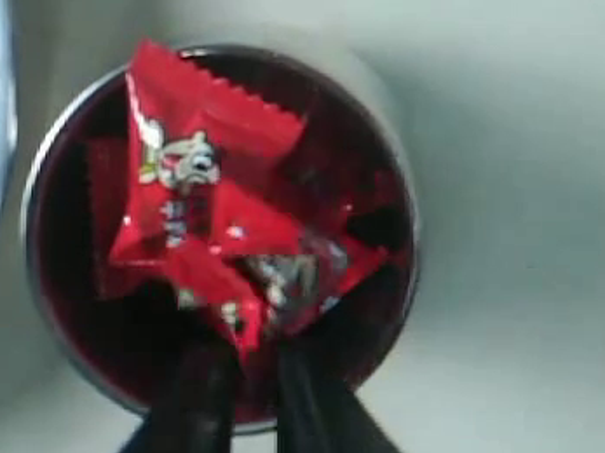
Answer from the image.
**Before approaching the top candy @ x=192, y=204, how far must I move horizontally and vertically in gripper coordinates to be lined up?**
0.9 centimetres left; 2.3 centimetres up

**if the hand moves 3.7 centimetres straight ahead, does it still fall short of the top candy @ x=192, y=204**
No

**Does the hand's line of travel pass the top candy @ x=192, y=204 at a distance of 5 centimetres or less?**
Yes

